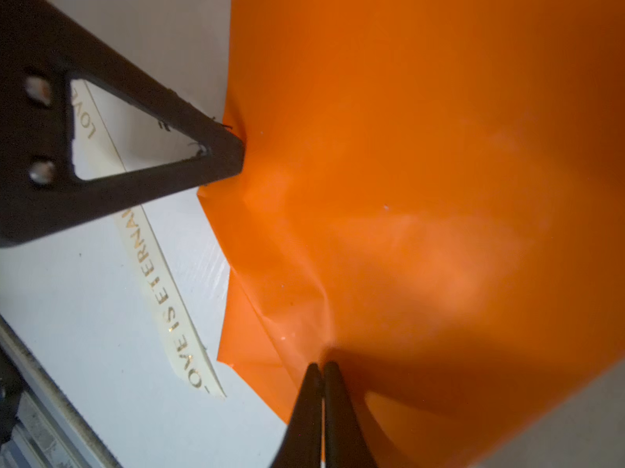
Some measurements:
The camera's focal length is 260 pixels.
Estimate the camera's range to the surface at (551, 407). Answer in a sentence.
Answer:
From the viewpoint of this photo, the surface at (551, 407) is 3.1 in away.
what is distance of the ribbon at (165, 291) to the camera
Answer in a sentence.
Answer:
The distance between the lens and the ribbon at (165, 291) is 5.9 in.
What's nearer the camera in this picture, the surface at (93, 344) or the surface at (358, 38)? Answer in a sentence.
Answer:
Of the surface at (93, 344) and the surface at (358, 38), nearest the camera position is the surface at (358, 38).
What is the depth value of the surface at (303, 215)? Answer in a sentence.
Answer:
Along the camera's viewing axis, the surface at (303, 215) is 4.1 in out.
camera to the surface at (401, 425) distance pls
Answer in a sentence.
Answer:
From the viewpoint of this photo, the surface at (401, 425) is 3.5 in away.
